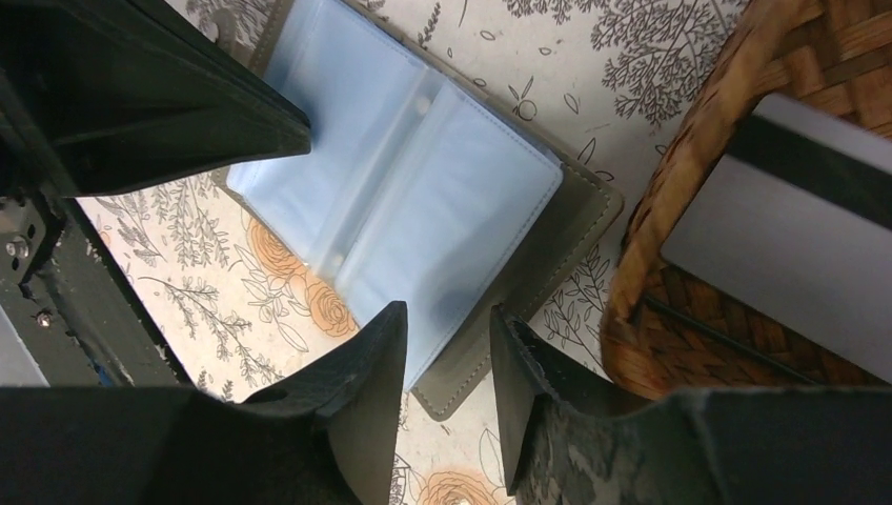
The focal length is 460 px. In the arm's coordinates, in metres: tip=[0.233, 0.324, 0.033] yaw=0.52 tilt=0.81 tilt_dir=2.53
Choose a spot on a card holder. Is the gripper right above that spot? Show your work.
Card holder: at (407, 205)
Going straight down, the gripper lands at: (462, 304)
Offset right in the picture ≈ -0.024 m
Offset up in the picture ≈ 0.035 m
Picture right, in the arm's axes = (cos(yaw), sin(yaw)) = (cos(0.52), sin(0.52)) = (0.868, 0.497)
Picture up, in the arm's axes = (-sin(yaw), cos(yaw)) = (-0.497, 0.868)
Move = offset right × picture right + offset up × picture up = -0.024 × (0.868, 0.497) + 0.035 × (-0.497, 0.868) = (-0.038, 0.018) m
Target = tip + move = (0.233, 0.324) + (-0.038, 0.018) = (0.195, 0.342) m
Distance to move = √((-0.038)² + 0.018²) = 0.042 m
Lined up (within 0.02 m)? 0.042 ≥ 0.02, so no
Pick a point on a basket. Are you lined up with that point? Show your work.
Basket: at (807, 49)
Going straight down, the gripper lands at: (462, 304)
Offset right in the picture ≈ 0.096 m
Offset up in the picture ≈ 0.077 m
Picture right, in the arm's axes = (cos(yaw), sin(yaw)) = (cos(0.52), sin(0.52)) = (0.868, 0.497)
Picture up, in the arm's axes = (-sin(yaw), cos(yaw)) = (-0.497, 0.868)
Move = offset right × picture right + offset up × picture up = 0.096 × (0.868, 0.497) + 0.077 × (-0.497, 0.868) = (0.045, 0.115) m
Target = tip + move = (0.233, 0.324) + (0.045, 0.115) = (0.278, 0.439) m
Distance to move = √(0.045² + 0.115²) = 0.123 m
Lined up (within 0.02 m)? 0.123 ≥ 0.02, so no
